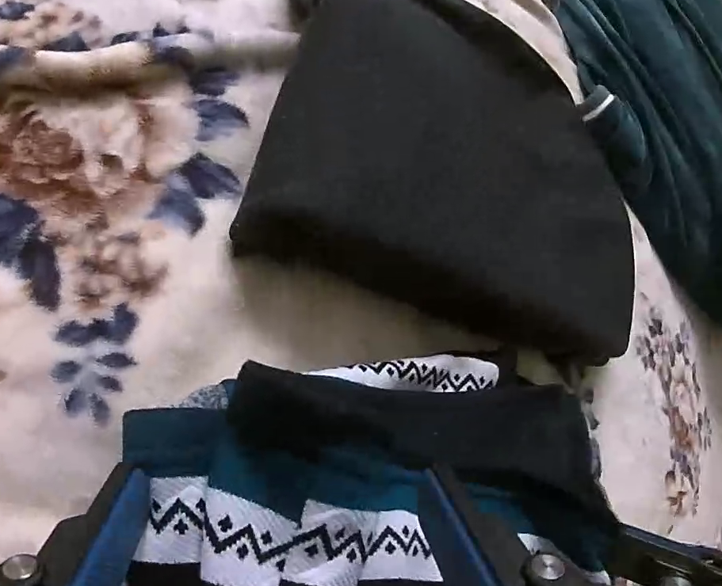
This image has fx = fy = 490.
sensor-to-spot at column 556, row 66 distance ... 0.47 metres
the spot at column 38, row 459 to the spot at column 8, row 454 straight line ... 0.01 metres
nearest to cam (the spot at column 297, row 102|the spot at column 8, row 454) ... the spot at column 8, row 454
